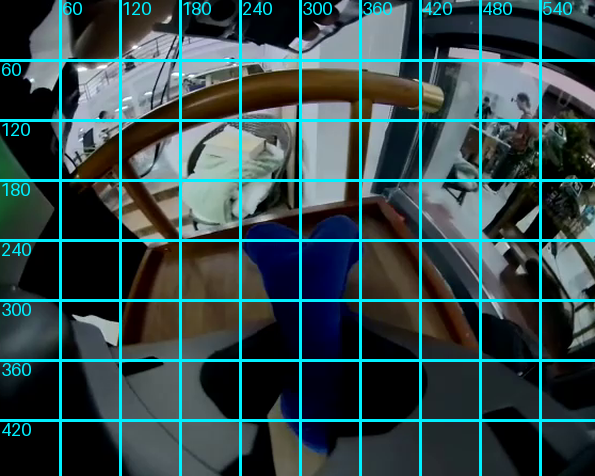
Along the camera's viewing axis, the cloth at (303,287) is 85 mm out.
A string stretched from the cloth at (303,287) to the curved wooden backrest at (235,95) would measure 135 mm.
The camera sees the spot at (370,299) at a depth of 116 mm.
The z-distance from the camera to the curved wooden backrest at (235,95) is 88 mm.
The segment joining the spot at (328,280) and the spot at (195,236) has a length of 158 mm.
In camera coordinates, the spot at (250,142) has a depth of 640 mm.
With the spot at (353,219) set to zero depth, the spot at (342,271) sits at -79 mm.
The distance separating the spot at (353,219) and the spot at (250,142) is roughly 672 mm.
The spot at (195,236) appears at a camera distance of 169 mm.
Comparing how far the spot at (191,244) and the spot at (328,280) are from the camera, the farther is the spot at (191,244).
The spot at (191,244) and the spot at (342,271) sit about 171 mm from each other.
